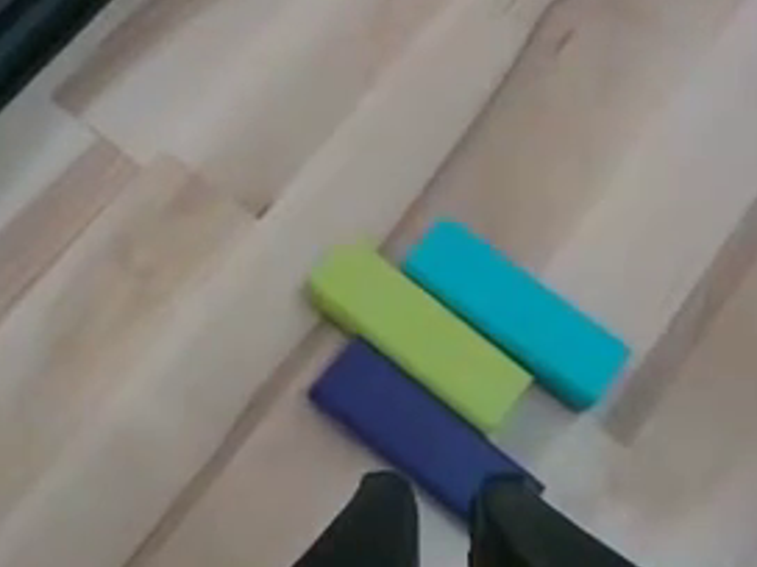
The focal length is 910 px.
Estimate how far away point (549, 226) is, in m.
0.313
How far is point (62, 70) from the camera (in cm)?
31.9
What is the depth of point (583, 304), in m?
0.306
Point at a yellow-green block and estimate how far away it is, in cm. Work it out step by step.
Pixel: (371, 301)
Endpoints: (323, 262), (511, 410)
Span in pixels = sqrt((511 - 323)^2 + (410 - 262)^2) = 239 px
True span ≈ 7.6 cm
Depth = focal length * true span / span in pixels = 910 * 7.6 / 239 = 28.9 cm
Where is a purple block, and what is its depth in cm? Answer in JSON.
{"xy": [371, 398], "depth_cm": 28.1}
